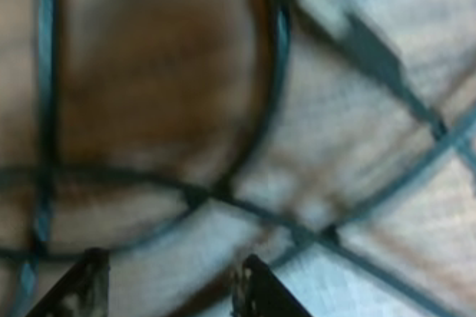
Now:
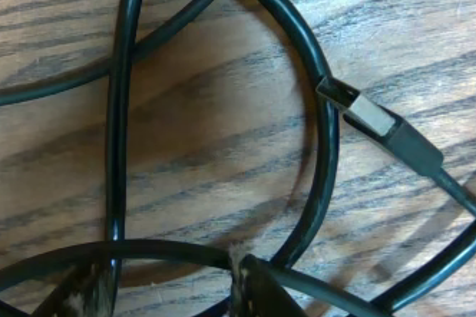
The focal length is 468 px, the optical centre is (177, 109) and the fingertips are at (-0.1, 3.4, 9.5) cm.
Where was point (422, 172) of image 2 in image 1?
[381, 80]
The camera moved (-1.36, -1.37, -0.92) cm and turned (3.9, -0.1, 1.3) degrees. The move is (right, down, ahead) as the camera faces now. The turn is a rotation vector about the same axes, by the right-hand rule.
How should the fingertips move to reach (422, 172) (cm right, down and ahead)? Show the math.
Same point in image 1: (381, 80)
Lens distortion: small
Without the rotation = (381, 80) rotated by (-3.9, 0.1, -1.3) degrees = (381, 107)
Disparity in y = 107 - 172 = -65 px
Pixels from centre = 107 - 109 = -2 px
Depth = (focal length * move down - pixels from centre * move ahead) / disparity = (468 * (-1.37) - (-2) * (-0.92)) / (-65) = (-641.16 - 1.84) / (-65) = -643 / (-65) = 9.9 cm
Right of the camera = (x - centre x) * depth / focal length = (422 - 177) * 9.9 / 468 = 5.2 cm
Down from the camera = (y - centre y) * depth / focal length = (172 - 109) * 9.9 / 468 = 1.3 cm
Offset = (right, down, depth) - fingertips = (5.2, 1.3, 9.9) - (-0.1, 3.4, 9.5) = (5.3, -2.1, 0.4) cm
If I closed now, would that point be between the fingertips? no
